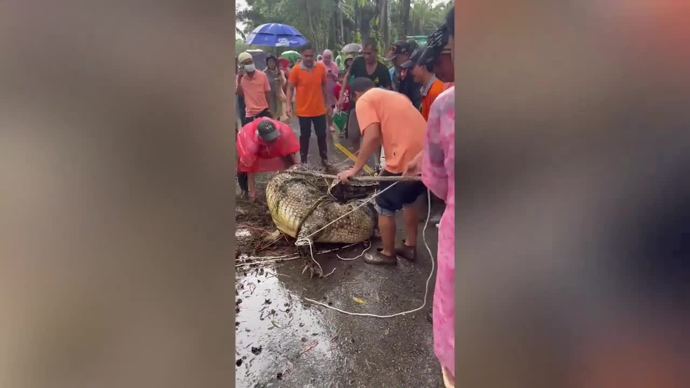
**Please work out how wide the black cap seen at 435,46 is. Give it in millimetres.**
150

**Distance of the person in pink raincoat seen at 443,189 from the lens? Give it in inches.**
73.7

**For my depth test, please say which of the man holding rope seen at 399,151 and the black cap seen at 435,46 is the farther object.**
man holding rope

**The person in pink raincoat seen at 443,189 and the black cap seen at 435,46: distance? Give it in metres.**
1.459

